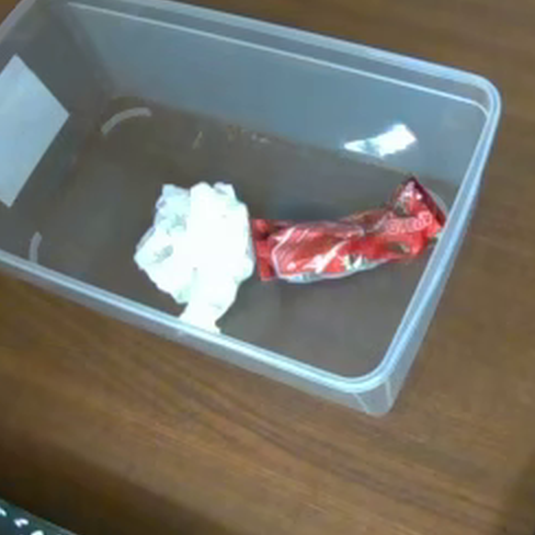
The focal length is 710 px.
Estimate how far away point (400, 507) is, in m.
0.397
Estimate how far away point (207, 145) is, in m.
0.506
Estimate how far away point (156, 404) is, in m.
0.439
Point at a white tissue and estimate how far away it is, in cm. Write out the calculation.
Pixel: (194, 257)
Edges: (176, 300), (227, 184)
Span in the image = √((227 − 176)² + (300 − 184)²) = 127 px
True span ≈ 8.1 cm
Distance = focal length × true span / span in the image = 710 × 8.1 / 127 = 45.3 cm
